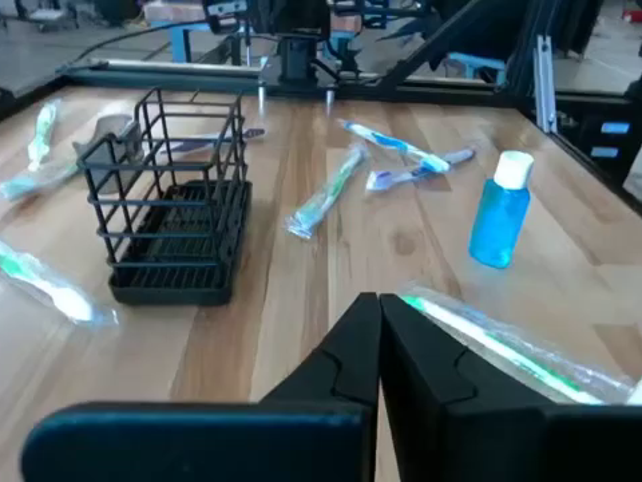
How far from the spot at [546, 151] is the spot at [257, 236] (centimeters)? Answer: ~34.5 cm
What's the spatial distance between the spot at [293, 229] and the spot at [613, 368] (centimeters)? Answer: ~22.3 cm
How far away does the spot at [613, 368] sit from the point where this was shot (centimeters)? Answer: ~23.2 cm
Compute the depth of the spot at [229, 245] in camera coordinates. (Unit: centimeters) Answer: ~30.2 cm
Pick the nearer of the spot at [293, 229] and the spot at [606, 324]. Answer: The spot at [606, 324]
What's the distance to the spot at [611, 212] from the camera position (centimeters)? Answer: ~36.9 cm
